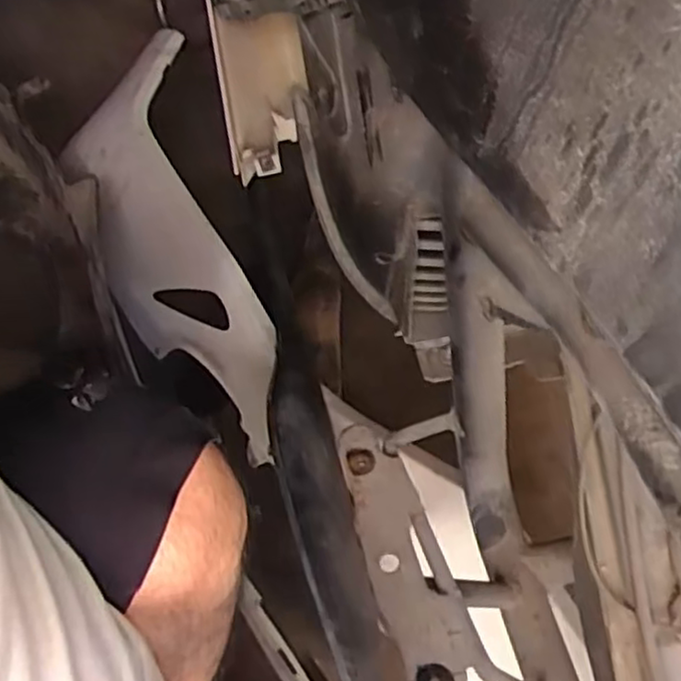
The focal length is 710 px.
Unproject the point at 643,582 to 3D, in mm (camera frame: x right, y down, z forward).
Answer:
(163, 129, 382)

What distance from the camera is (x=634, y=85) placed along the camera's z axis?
29.2 cm

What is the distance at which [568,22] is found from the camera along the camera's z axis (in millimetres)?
304

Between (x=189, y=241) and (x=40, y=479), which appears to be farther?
(x=189, y=241)

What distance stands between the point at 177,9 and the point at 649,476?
145.6 cm

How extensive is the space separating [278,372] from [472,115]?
0.427 meters

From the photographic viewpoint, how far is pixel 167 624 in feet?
1.115

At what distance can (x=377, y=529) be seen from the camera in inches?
19.02

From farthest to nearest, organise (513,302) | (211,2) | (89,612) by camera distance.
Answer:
(211,2) → (513,302) → (89,612)

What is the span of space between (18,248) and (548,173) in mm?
922

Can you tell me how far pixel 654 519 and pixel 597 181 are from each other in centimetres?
18.9

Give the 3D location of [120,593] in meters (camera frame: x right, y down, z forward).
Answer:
(-0.090, 0.103, 0.292)

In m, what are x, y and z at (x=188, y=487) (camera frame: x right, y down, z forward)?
(-0.066, 0.064, 0.311)

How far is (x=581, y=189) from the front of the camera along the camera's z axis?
327mm

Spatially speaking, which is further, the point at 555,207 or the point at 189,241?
the point at 189,241

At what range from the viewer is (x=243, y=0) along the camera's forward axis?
500mm

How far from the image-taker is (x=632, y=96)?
294mm

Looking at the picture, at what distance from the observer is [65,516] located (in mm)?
280

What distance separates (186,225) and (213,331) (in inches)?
5.56

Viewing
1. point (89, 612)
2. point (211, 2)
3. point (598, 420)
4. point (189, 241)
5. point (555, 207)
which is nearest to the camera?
point (89, 612)

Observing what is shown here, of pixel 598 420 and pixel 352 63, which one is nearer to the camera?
pixel 598 420

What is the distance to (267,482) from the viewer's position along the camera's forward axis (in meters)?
0.800

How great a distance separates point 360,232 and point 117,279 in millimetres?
455
